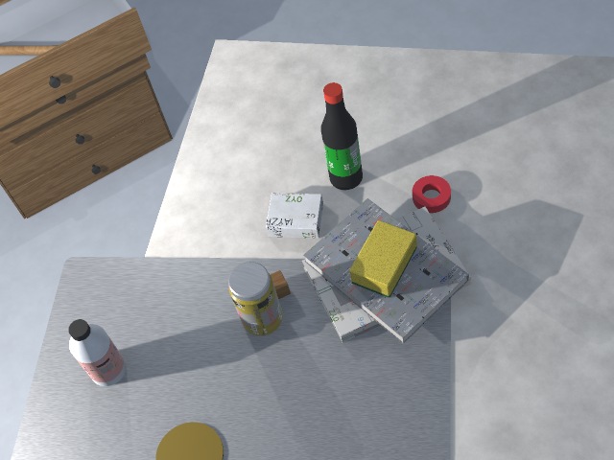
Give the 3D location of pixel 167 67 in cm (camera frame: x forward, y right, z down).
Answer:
(313.8, -48.2, -56.1)

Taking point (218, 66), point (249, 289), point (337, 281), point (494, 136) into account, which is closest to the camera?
point (249, 289)

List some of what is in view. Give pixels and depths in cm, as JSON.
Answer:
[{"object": "jar", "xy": [255, 298], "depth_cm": 137.1}]

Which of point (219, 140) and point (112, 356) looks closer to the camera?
point (112, 356)

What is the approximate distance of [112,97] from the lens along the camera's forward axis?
2.682m

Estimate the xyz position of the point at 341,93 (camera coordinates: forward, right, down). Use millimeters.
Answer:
(1435, 54, -216)

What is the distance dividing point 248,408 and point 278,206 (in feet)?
1.190

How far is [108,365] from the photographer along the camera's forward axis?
1414 mm

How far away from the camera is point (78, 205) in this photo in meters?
2.853

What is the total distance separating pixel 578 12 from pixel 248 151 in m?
1.778

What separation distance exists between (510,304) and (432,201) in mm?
226

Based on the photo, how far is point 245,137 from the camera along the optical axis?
1711 mm

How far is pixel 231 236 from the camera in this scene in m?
1.590

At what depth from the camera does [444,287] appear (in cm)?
142.8

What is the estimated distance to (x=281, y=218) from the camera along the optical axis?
61.44 inches

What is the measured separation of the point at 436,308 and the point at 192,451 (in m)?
0.435

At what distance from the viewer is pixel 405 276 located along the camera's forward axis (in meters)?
1.448

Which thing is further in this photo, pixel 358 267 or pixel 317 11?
pixel 317 11
